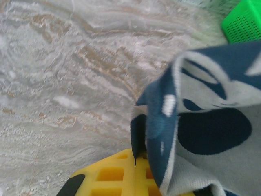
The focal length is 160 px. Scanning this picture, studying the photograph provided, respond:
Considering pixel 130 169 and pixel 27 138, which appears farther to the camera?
pixel 27 138

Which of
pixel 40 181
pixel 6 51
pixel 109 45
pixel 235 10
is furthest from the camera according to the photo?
pixel 235 10

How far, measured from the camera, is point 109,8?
0.302 meters

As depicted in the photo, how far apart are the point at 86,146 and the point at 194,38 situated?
0.371 m

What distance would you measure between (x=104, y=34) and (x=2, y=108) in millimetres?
185

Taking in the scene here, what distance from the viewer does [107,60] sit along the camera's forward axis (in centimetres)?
26.4

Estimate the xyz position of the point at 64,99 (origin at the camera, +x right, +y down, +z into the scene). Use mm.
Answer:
(-90, 2, 212)

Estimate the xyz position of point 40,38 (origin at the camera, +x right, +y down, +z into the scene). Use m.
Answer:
(-0.129, -0.083, 0.221)

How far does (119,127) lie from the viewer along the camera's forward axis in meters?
0.237

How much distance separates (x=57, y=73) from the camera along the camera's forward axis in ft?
0.715

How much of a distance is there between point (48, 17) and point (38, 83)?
109mm

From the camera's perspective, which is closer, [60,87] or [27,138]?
[27,138]

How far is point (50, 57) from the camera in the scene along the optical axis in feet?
0.722

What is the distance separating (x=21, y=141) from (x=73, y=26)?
0.597 feet

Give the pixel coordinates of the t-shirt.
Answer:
[204,126]

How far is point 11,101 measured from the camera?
183 mm

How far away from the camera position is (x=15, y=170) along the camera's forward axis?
16.6cm

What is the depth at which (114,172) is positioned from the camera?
0.237ft
